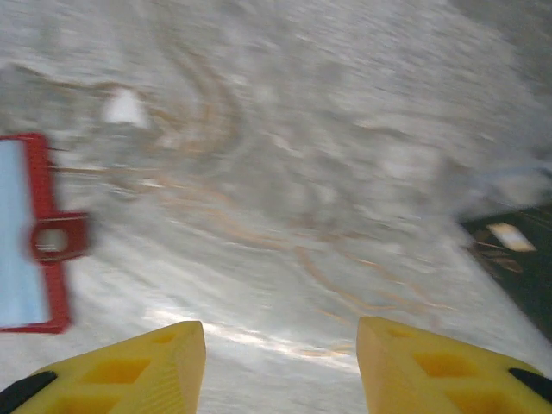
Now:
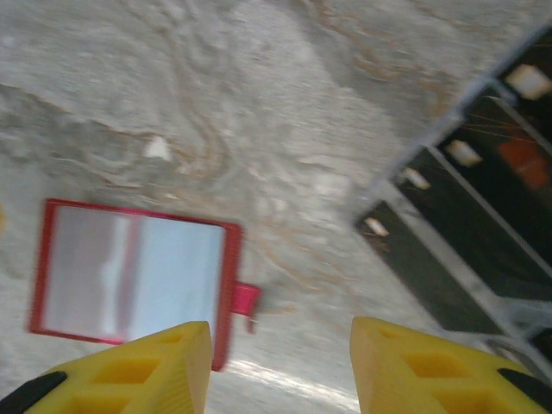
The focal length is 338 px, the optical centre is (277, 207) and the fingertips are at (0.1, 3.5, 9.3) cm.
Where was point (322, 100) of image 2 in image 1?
[395, 21]
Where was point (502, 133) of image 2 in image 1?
out of view
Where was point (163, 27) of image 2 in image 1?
out of view
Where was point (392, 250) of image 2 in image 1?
[524, 271]
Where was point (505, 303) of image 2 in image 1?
out of view
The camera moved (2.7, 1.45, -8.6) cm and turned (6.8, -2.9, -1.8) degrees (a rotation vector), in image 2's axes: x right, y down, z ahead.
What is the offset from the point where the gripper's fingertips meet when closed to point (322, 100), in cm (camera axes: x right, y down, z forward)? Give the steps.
Same point in image 1: (395, 21)
Lens distortion: small
Without the rotation = (395, 21) rotated by (-6.8, 2.9, 1.8) degrees = (412, 71)
Shift in x = 412 - 322 = 90 px
Pixels from centre = 412 - 277 = 135 px
Depth = (focal length · move right - pixels from centre · move ahead) / shift = (338 · 2.7 - 135 · (-8.6)) / 90 = (912.6 - (-1161)) / 90 = 2073.6 / 90 = 23.0 cm
Right of the camera = (x - centre x) · depth / focal length = (322 - 277) · 23.0 / 338 = 3.1 cm
Down from the camera = (y - centre y) · depth / focal length = (100 - 207) · 23.0 / 338 = -7.3 cm
Offset = (right, down, depth) - fingertips = (3.1, -7.3, 23.0) - (0.1, 3.5, 9.3) = (3.0, -10.8, 13.7) cm
Is that point where the fingertips would close? no
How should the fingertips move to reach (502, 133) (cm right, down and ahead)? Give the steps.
Same point in image 1: out of view, so can't triangulate
Depth ≈ 12.9 cm
Right of the camera = (x - centre x) · depth / focal length = (502 - 277) · 12.9 / 338 = 8.6 cm
Down from the camera = (y - centre y) · depth / focal length = (133 - 207) · 12.9 / 338 = -2.8 cm
Offset = (right, down, depth) - fingertips = (8.6, -2.8, 12.9) - (0.1, 3.5, 9.3) = (8.5, -6.3, 3.6) cm
Is that point where the fingertips would close? no
